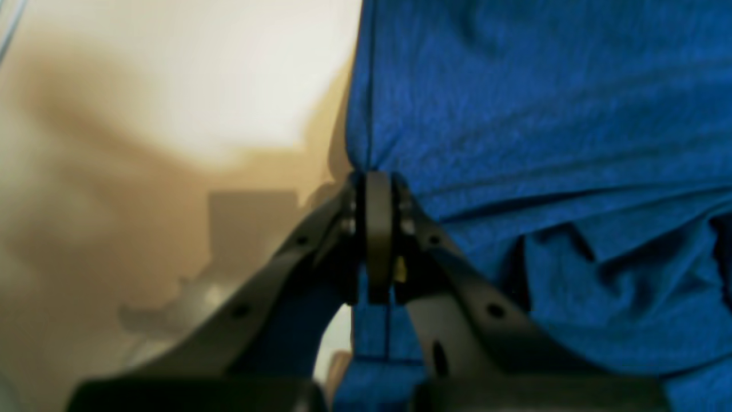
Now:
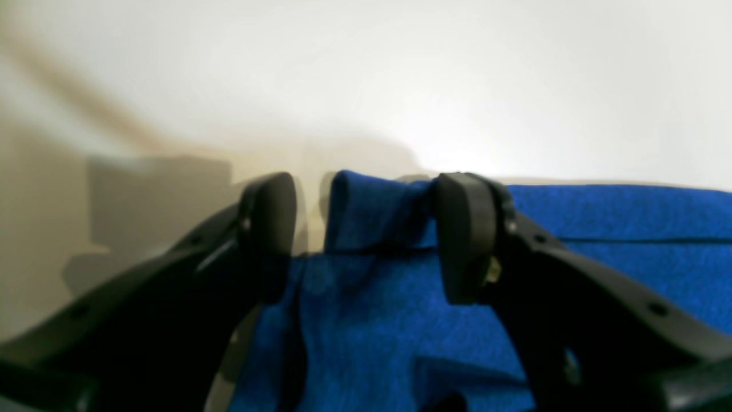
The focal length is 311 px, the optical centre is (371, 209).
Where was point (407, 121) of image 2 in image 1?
out of view
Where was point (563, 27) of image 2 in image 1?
out of view
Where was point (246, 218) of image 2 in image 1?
on the gripper
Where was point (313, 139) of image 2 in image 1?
out of view
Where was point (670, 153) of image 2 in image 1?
out of view
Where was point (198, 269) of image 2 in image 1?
on the gripper
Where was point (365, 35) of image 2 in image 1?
out of view
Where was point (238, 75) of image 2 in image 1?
out of view
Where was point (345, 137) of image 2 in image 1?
out of view
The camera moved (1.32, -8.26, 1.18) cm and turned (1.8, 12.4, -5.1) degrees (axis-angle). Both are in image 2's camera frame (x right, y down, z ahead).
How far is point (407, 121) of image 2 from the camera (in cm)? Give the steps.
In image 1: out of view, so can't triangulate
Estimated depth ~ 12.3 cm
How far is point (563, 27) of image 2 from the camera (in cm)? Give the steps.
In image 1: out of view, so can't triangulate
Estimated depth ~ 12.3 cm
